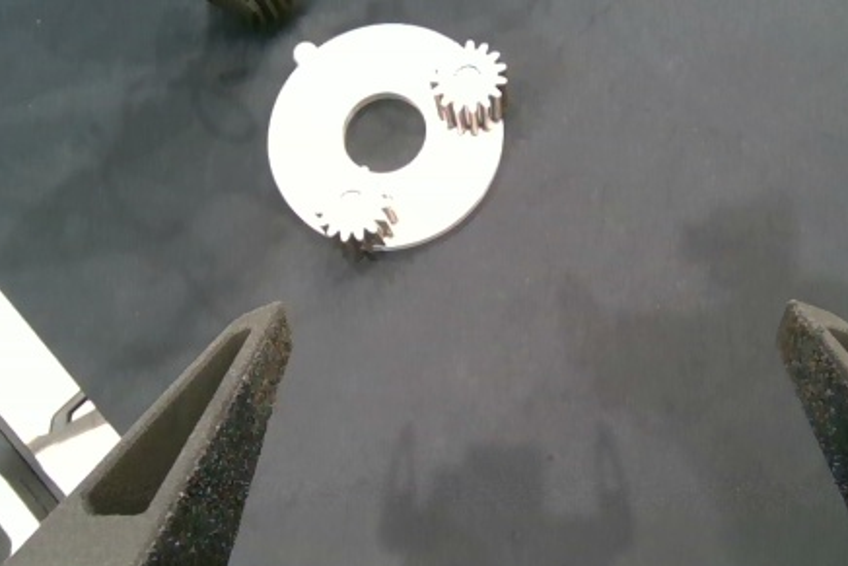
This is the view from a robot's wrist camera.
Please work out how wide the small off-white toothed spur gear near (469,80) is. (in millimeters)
roughly 39 mm
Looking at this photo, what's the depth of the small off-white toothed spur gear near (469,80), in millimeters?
roughly 348 mm
